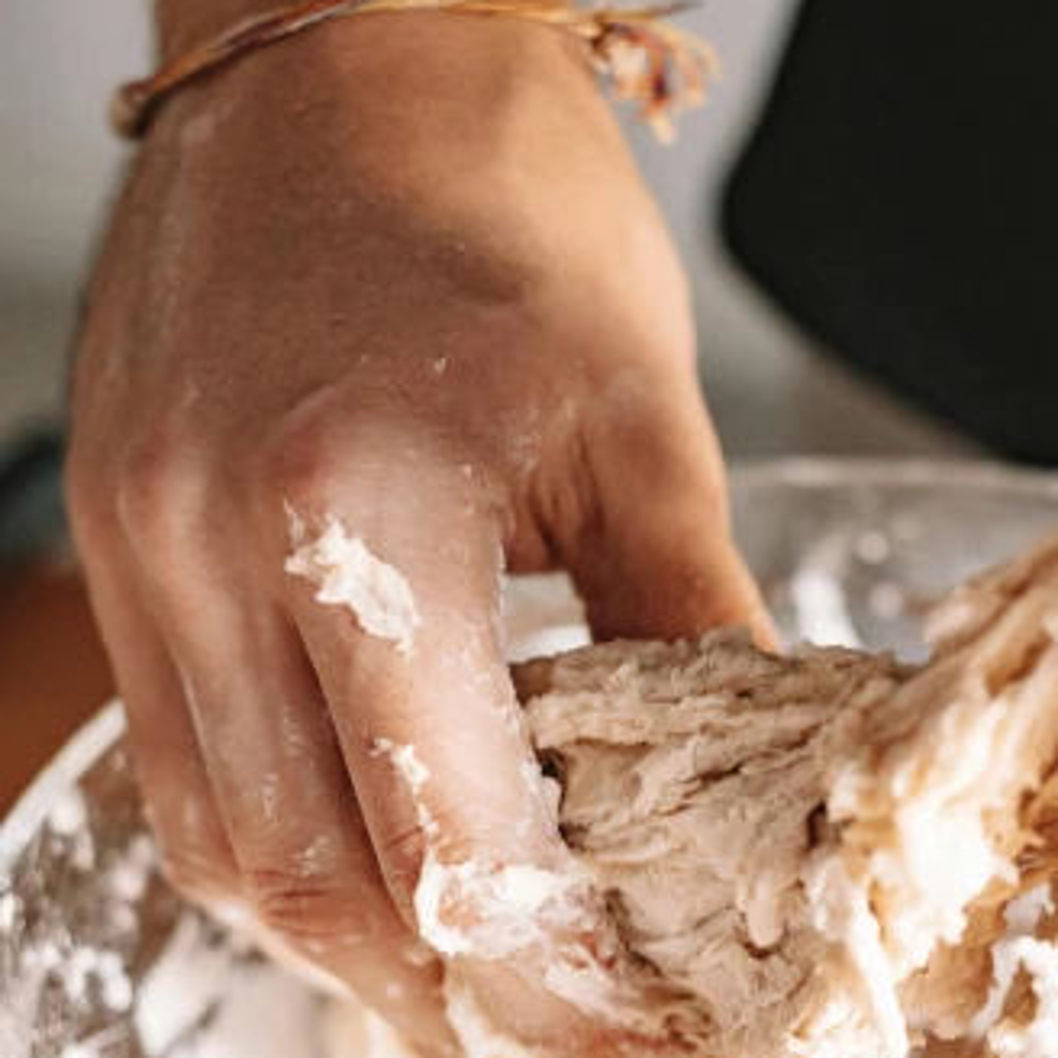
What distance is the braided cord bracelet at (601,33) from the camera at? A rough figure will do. Close to 51 centimetres.
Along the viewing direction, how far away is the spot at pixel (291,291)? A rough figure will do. That's 46 centimetres.
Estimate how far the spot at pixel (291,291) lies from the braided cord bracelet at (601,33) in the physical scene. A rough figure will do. Somewhere around 8 centimetres.
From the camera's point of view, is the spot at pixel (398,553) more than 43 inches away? No
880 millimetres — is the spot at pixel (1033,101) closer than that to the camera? Yes
